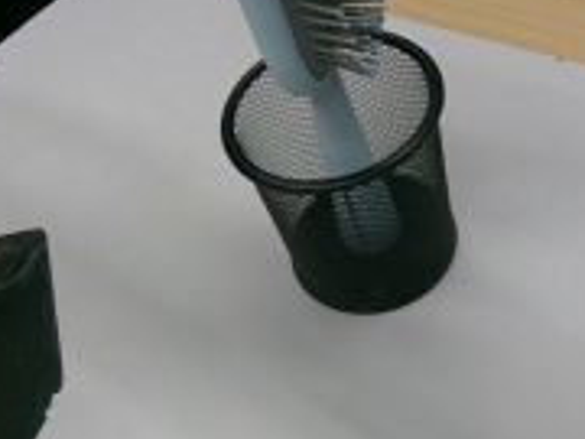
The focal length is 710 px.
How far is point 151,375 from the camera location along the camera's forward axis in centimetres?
34.1

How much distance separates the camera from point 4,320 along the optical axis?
2.78 inches

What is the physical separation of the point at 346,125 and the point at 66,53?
34.7cm

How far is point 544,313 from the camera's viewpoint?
304 mm

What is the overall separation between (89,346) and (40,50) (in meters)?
0.282

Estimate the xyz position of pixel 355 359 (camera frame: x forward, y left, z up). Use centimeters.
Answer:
(31.6, -2.9, -6.2)

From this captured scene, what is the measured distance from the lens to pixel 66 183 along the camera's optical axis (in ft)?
1.456

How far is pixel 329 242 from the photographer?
0.942 feet

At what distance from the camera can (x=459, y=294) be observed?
32.2 cm

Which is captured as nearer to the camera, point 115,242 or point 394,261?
point 394,261

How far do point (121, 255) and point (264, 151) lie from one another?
126 mm

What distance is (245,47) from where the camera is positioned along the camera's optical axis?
1.588ft

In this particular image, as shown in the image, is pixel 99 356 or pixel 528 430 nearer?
pixel 528 430

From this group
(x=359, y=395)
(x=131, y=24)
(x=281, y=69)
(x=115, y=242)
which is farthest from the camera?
(x=131, y=24)

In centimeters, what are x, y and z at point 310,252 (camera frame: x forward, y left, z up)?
(30.0, -0.8, -1.4)

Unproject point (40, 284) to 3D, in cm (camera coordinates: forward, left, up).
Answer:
(7.7, 2.7, -0.7)

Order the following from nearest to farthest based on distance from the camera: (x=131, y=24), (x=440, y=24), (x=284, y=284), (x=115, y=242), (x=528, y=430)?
(x=528, y=430)
(x=284, y=284)
(x=115, y=242)
(x=440, y=24)
(x=131, y=24)

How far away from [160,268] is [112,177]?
8.6 centimetres

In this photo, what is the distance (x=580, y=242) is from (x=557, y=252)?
0.012 metres

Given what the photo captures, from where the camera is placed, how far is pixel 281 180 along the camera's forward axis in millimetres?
260

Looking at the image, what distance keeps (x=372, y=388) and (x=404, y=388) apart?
14 mm

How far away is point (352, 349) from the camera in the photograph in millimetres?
320

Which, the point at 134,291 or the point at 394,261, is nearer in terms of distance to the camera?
the point at 394,261
